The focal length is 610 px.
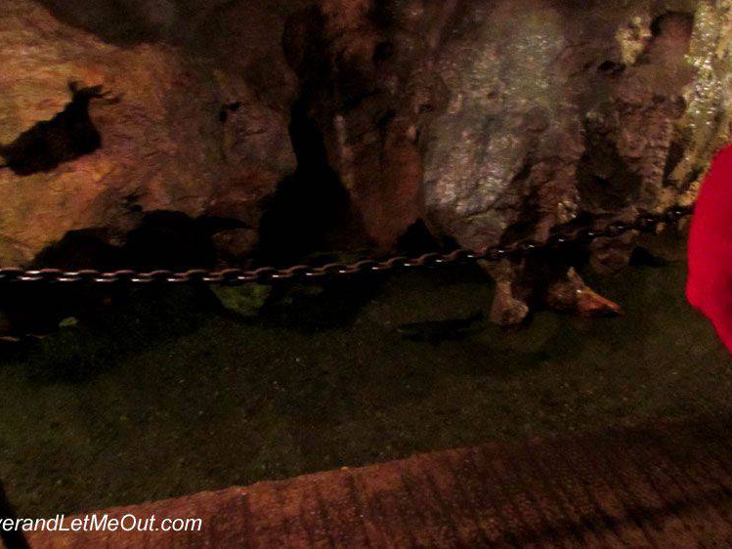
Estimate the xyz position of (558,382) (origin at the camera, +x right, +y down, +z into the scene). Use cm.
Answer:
(108, 60, 337)

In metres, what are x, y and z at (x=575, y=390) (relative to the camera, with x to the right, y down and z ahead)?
(1.15, 0.64, 3.31)

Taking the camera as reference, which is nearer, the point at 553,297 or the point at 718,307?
the point at 718,307

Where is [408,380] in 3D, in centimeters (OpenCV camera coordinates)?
(24, 60, 346)

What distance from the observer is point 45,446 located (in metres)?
3.15

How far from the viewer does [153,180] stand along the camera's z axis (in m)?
3.46

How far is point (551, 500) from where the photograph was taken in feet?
7.23

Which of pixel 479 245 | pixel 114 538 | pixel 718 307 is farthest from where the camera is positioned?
pixel 479 245

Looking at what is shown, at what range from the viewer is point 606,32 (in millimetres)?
3656

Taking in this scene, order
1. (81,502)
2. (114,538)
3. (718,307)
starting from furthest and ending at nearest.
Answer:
1. (81,502)
2. (114,538)
3. (718,307)

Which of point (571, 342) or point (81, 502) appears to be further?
point (571, 342)

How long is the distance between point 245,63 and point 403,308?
5.99ft

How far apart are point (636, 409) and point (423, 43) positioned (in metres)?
2.63

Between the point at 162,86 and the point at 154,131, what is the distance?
0.92ft

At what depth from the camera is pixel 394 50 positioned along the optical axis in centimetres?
409

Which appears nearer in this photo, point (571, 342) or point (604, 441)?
point (604, 441)

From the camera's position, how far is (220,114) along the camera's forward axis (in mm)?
3679

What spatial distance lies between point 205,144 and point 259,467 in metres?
1.83

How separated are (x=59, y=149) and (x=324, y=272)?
7.36 feet

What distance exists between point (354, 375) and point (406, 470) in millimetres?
1164

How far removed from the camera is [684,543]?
2022 mm

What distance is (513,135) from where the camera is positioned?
355cm

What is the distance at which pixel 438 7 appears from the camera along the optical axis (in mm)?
4026
